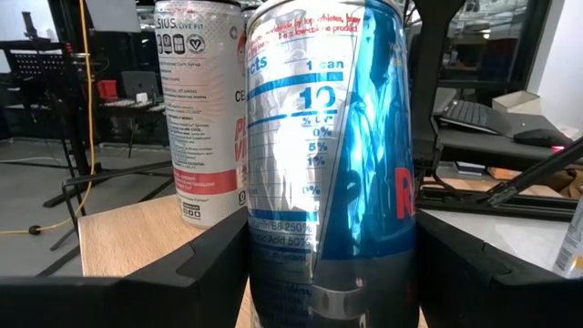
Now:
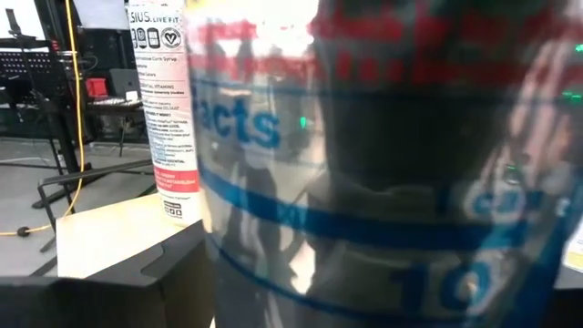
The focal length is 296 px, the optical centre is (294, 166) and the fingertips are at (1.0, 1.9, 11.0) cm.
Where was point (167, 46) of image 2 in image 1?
[191, 51]
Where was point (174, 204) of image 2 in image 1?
[193, 206]
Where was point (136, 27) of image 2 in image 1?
[162, 33]
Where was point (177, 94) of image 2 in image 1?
[199, 98]
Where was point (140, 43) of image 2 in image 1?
[166, 48]
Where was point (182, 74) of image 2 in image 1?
[205, 79]
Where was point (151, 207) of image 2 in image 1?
[168, 208]
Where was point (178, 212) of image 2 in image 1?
[197, 214]
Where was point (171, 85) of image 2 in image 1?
[194, 89]
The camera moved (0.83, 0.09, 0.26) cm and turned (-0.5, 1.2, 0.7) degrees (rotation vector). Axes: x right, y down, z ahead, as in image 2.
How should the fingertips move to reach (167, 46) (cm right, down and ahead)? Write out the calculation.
Same point in image 1: (191, 51)
Lens distortion: small, but the point shifts too little to triangulate reliably
Depth by eye ≈ 16.9 cm
Right of the camera ≈ -7.3 cm
Down from the camera ≈ -7.0 cm
From the fingertips = (right, down, depth) - fingertips = (-7.3, -7.0, 16.9) - (1.0, 1.9, 11.0) = (-8.3, -8.9, 5.9) cm
Between the fingers? no
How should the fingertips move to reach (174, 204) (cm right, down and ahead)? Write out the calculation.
Same point in image 1: (193, 206)
Lens distortion: small
Corrected for the turn = (193, 206) rotated by (0.5, -1.2, -0.7) degrees = (187, 205)
Disparity in x = 187 - 174 = 13 px
Pixels from centre = 187 - 294 = -107 px
Depth = (focal length × move right - pixels from centre × move ahead) / disparity = (296 × 0.83 - (-107) × 0.26) / 13 = (245.68 - (-27.82)) / 13 = 273.5 / 13 = 21.0 cm
Right of the camera = (x - centre x) × depth / focal length = (174 - 294) × 21.0 / 296 = -8.5 cm
Down from the camera = (y - centre y) × depth / focal length = (204 - 166) × 21.0 / 296 = 2.7 cm
From the fingertips = (right, down, depth) - fingertips = (-8.5, 2.7, 21.0) - (1.0, 1.9, 11.0) = (-9.5, 0.8, 10.0) cm
Between the fingers? no
